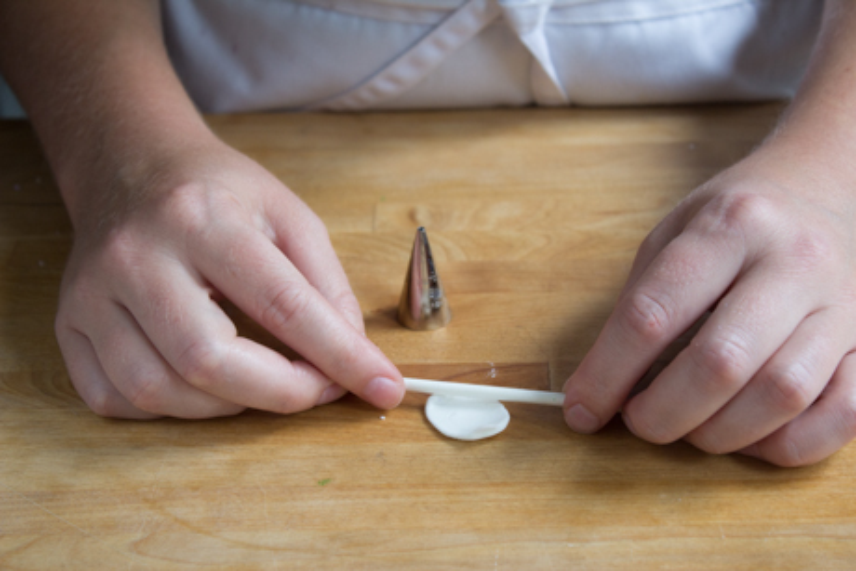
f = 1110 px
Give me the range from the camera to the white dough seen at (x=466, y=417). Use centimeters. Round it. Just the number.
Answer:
34
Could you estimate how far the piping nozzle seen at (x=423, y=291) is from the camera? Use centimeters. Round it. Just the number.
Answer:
36
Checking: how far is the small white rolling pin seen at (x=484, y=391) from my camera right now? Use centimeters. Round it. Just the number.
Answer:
35
